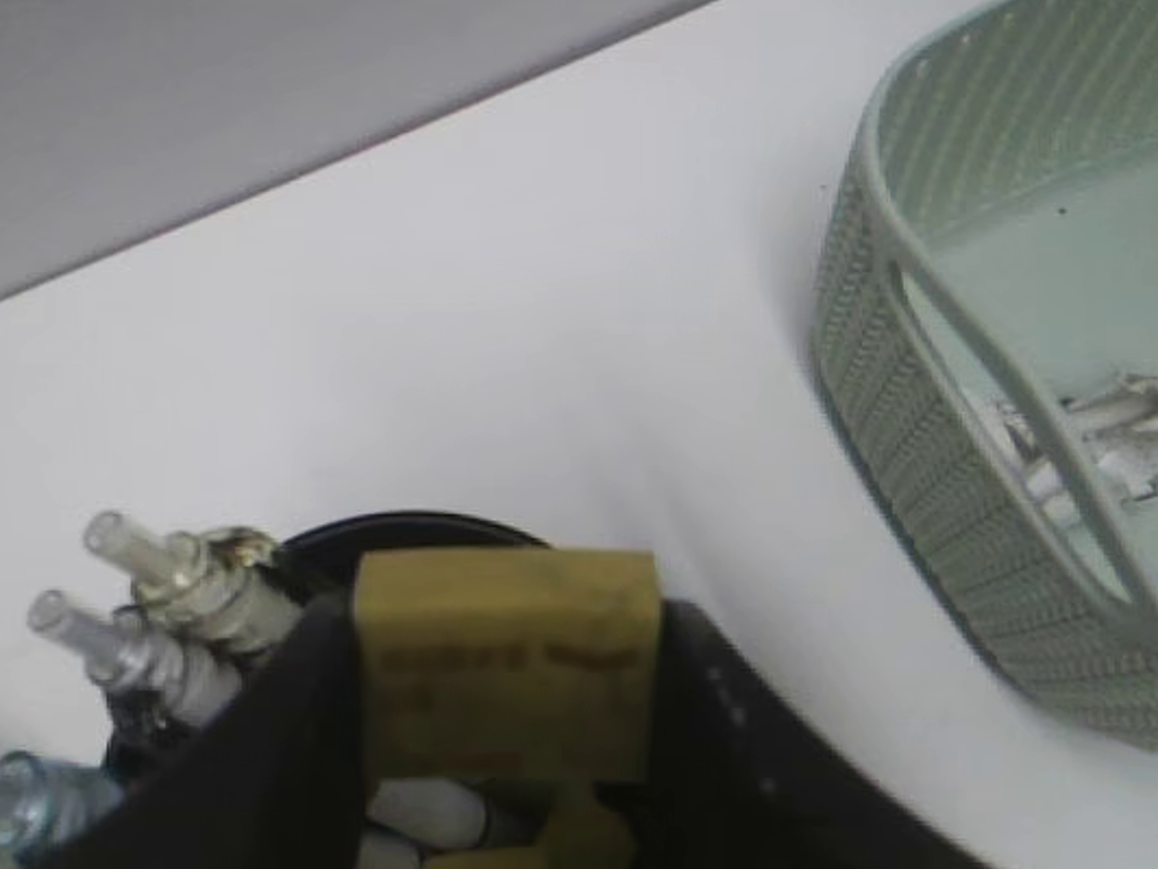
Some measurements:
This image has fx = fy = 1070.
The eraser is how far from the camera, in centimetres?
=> Approximately 10.8 centimeters.
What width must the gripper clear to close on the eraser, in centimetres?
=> Approximately 3.0 centimeters.
